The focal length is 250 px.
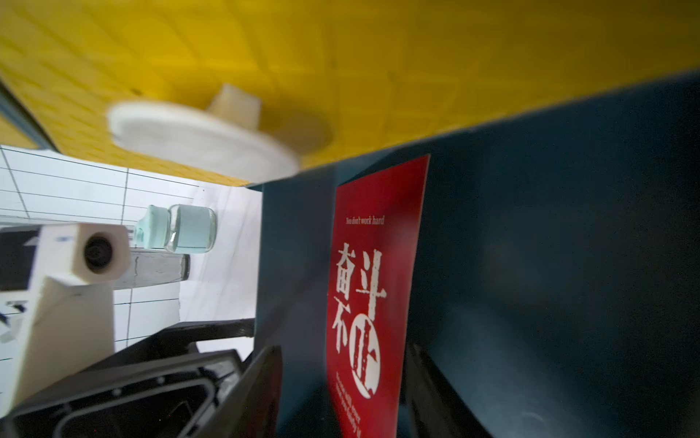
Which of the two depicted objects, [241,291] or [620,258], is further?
[241,291]

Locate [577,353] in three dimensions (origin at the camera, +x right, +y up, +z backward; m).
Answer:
(0.082, -0.044, -0.085)

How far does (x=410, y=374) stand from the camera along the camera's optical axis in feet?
0.297

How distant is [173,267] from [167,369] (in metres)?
0.573

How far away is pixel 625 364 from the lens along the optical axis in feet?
0.253

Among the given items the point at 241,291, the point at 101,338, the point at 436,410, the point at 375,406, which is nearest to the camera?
the point at 436,410

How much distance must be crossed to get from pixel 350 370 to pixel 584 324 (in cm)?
10.7

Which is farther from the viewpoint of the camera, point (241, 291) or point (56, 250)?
point (241, 291)

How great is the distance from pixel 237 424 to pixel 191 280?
60.2 cm

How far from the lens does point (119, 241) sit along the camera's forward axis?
0.505ft

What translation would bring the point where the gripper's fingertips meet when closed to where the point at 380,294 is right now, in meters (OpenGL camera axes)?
(0.018, 0.017, -0.022)

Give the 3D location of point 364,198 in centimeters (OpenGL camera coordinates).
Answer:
(1.2, 1.0, -13.6)

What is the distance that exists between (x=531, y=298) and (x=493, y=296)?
1.4 cm

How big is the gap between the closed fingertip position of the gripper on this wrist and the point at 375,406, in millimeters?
42

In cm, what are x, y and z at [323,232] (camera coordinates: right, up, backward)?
(-1.3, -0.8, -16.9)

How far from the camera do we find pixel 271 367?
0.283 feet

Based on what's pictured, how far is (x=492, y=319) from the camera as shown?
4.17 inches

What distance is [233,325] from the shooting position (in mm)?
161

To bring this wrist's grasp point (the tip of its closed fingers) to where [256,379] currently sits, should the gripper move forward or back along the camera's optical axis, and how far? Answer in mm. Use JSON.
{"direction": "back", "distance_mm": 20}

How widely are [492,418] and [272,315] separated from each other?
0.393ft

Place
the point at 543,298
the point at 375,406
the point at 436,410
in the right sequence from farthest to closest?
1. the point at 375,406
2. the point at 543,298
3. the point at 436,410

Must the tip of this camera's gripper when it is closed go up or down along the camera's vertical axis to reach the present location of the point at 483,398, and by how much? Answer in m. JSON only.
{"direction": "down", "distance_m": 0.022}

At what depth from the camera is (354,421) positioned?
133 millimetres

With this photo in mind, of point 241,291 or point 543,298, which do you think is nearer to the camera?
point 543,298

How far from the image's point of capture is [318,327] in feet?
0.556

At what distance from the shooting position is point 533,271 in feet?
0.316
